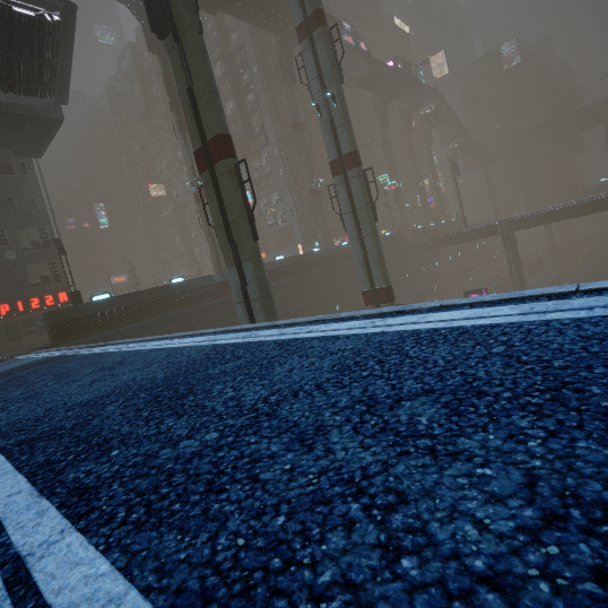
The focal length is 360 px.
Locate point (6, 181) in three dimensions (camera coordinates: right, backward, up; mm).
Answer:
(-24343, -29217, 10121)

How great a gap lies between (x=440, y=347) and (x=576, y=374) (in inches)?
38.5

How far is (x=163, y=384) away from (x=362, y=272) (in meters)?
21.5

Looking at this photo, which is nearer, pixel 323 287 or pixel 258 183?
pixel 323 287

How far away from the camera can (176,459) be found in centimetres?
201

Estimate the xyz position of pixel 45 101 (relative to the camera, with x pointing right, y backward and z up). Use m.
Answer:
(-15.80, -21.58, 12.48)

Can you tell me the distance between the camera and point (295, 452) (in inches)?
68.6

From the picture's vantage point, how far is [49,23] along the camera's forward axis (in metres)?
17.4

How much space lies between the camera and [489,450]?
54.3 inches

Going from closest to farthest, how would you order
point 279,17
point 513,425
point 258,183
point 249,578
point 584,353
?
point 249,578
point 513,425
point 584,353
point 279,17
point 258,183

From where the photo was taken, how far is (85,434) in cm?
287

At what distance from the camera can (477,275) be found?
75.8 m

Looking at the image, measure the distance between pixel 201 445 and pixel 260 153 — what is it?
56965mm

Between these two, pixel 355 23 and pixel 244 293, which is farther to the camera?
pixel 355 23

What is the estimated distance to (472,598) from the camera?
2.87ft

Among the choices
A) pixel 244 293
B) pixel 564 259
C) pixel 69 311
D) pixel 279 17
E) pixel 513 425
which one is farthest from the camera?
pixel 564 259

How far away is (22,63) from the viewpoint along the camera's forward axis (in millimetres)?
18035

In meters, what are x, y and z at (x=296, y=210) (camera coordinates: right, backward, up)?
(-1.05, -52.25, 13.81)

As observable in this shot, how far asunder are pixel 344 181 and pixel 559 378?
2343 centimetres

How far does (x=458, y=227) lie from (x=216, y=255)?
5748cm

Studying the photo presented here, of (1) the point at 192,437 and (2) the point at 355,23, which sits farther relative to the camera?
(2) the point at 355,23

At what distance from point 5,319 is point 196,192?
18482mm

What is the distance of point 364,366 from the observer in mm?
2711
